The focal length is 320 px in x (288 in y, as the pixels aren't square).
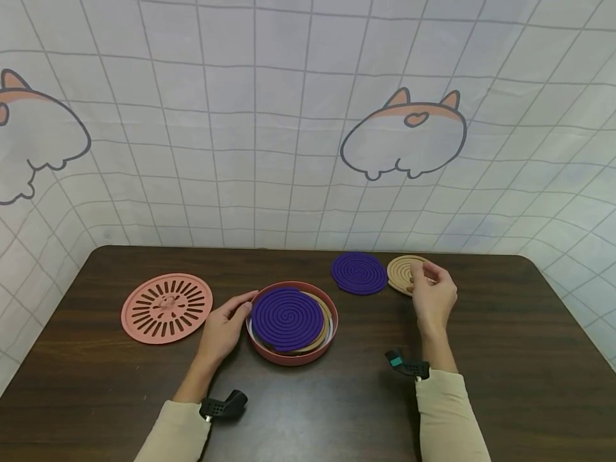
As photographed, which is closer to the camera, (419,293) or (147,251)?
(419,293)

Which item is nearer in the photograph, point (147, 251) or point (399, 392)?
point (399, 392)

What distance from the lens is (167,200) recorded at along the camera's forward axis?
0.614 m

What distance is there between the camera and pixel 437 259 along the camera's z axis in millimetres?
788

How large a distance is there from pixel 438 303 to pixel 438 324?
0.036m

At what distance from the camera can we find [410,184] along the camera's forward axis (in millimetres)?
607

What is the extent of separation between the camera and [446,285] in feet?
1.753

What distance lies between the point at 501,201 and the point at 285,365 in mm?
541

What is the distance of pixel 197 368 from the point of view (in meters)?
0.463

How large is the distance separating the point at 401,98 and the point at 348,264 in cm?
38.1

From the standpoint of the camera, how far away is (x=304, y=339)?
521mm

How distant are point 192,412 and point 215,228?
14.99 inches

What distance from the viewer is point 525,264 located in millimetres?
775

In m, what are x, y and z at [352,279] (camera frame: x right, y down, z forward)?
(0.093, 0.114, 0.675)

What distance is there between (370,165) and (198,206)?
342 millimetres

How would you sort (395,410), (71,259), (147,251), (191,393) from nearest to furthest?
(191,393) → (395,410) → (71,259) → (147,251)

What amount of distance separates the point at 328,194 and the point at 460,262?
1.320 feet

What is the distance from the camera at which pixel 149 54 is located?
0.413 meters

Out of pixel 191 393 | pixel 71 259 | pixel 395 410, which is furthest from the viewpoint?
pixel 71 259

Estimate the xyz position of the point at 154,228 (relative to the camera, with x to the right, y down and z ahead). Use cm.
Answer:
(-33.1, -0.6, 68.1)

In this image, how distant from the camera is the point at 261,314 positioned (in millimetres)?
540

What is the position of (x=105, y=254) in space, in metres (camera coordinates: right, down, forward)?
(-0.439, 0.057, 0.680)

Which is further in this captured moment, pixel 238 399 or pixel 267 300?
pixel 267 300
